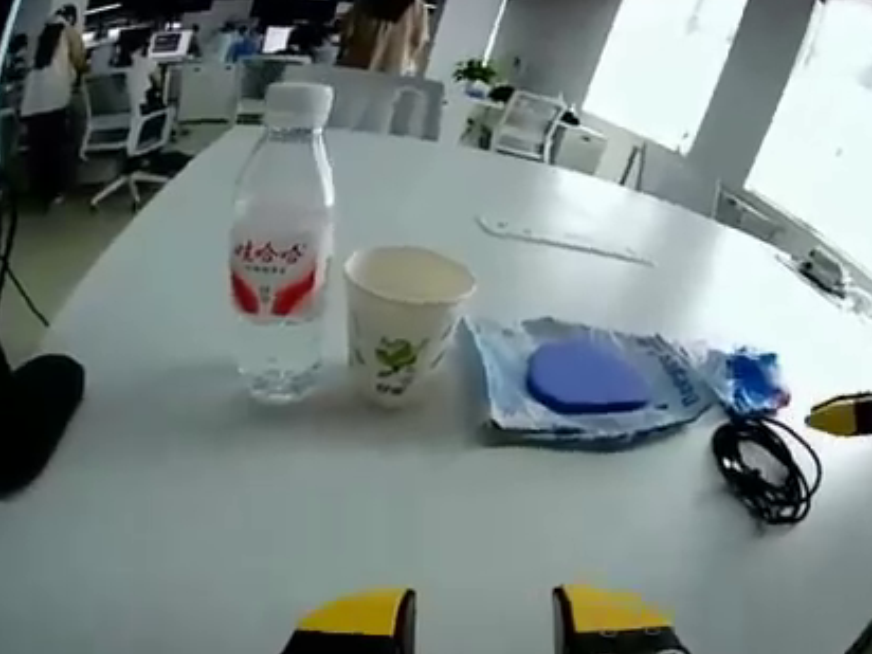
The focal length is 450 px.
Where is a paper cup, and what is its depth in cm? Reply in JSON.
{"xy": [398, 312], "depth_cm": 21.8}
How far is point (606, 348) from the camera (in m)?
0.378
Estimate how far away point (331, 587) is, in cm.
17.7
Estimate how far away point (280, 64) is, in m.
1.872
